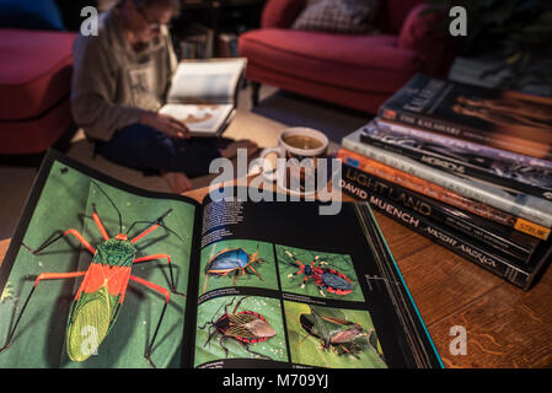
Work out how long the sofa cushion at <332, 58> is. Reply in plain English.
About 0.70 meters.
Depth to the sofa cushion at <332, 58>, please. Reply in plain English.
About 1.71 meters from the camera.
